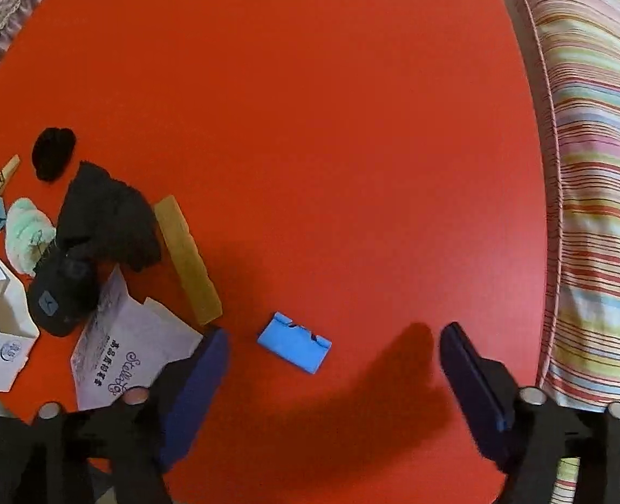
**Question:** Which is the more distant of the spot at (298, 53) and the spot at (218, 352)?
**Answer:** For the spot at (298, 53) versus the spot at (218, 352), the deeper object is the spot at (298, 53).

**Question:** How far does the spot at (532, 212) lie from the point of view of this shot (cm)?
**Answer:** The spot at (532, 212) lies at roughly 12.9 cm from the camera.

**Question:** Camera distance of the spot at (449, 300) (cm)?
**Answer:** The camera depth at the spot at (449, 300) is 12.8 cm.

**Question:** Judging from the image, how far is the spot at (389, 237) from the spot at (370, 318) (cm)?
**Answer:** The direct distance between the spot at (389, 237) and the spot at (370, 318) works out to 3.4 cm.

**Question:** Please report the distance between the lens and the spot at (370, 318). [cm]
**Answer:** The spot at (370, 318) has a depth from the camera of 13.0 cm.

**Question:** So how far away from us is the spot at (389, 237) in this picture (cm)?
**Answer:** The photo places the spot at (389, 237) at a depth of 13.5 cm.

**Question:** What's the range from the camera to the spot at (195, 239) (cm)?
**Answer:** The spot at (195, 239) lies at roughly 14.4 cm from the camera.

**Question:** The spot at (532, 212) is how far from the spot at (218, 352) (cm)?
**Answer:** The spot at (218, 352) and the spot at (532, 212) are 14.6 cm apart.

